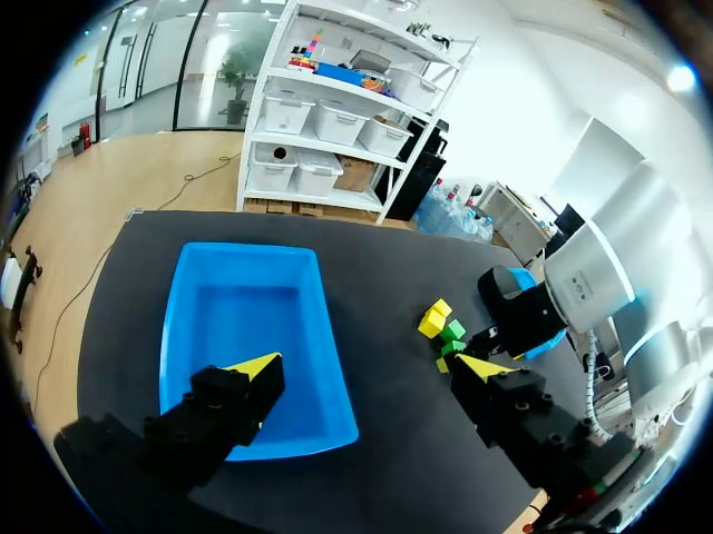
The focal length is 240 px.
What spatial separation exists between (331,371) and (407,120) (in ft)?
6.715

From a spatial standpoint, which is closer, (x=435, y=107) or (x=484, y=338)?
(x=484, y=338)

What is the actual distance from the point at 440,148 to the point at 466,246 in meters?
1.430

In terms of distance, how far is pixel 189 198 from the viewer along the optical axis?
124.8cm

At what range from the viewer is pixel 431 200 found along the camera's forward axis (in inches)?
76.87

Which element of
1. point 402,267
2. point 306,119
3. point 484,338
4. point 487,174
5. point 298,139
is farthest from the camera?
point 487,174

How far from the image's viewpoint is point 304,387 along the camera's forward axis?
23.9 centimetres

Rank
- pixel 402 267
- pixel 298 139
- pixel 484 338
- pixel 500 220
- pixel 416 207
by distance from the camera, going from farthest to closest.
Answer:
pixel 500 220
pixel 416 207
pixel 298 139
pixel 402 267
pixel 484 338

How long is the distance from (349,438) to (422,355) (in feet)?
0.661

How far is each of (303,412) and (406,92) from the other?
159.4 centimetres

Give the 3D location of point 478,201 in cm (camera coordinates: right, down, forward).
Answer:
(140.0, -88.5, 262.9)

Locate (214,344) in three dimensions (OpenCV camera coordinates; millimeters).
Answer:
(-178, 84, 223)

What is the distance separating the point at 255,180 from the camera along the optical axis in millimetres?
1315

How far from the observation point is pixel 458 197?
2069 millimetres

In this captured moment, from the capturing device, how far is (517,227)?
2.580m

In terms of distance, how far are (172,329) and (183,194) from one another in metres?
1.695

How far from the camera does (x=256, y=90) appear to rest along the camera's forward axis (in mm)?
880

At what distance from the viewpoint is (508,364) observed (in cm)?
39.2

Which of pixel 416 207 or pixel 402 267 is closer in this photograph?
pixel 402 267

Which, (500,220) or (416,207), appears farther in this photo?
(500,220)

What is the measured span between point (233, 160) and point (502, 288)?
2.276m

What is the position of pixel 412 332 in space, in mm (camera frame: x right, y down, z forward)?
(72, 96, 361)

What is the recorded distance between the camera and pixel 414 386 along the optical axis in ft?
0.968
